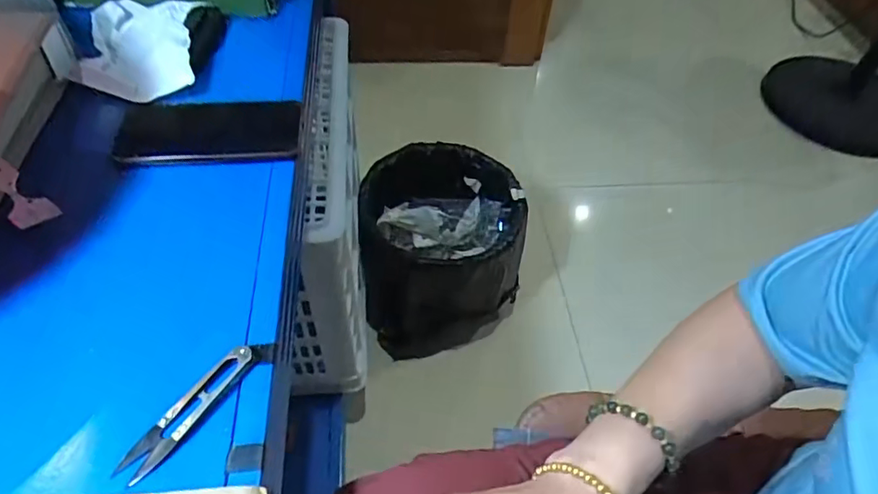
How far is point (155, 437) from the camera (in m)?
0.345
